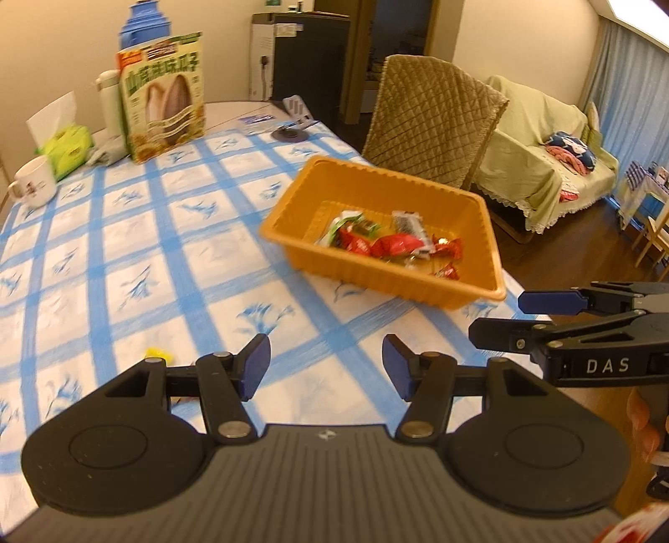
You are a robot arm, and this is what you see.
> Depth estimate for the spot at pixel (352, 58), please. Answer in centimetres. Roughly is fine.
~239 cm.
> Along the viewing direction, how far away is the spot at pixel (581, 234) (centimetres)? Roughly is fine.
~203 cm.
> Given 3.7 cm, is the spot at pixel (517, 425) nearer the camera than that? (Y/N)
N.
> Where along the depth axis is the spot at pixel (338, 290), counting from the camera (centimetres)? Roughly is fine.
~36 cm.
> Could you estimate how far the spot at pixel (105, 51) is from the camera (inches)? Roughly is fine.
~30 in.
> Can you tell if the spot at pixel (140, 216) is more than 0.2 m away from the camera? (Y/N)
Y.
